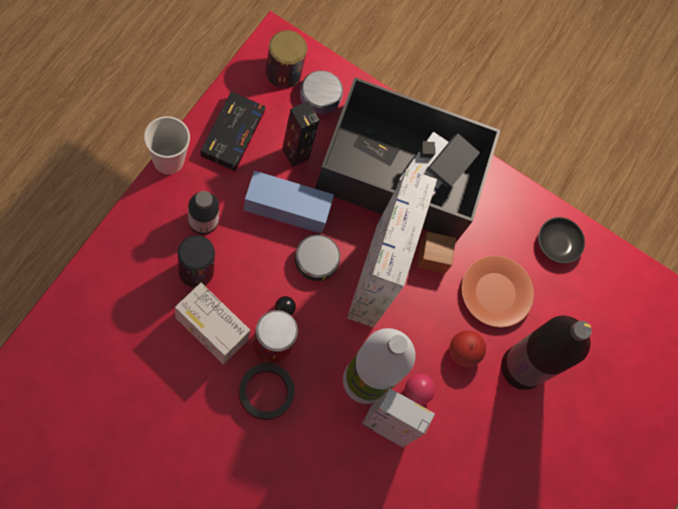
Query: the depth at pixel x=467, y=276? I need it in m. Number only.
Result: 1.93
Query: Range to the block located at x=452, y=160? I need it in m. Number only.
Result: 1.89
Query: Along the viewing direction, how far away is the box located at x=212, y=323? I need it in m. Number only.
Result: 1.77
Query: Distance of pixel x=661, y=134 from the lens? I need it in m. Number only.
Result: 2.97
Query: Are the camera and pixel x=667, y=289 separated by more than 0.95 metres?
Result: Yes
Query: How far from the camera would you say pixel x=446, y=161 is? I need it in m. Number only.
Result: 1.89
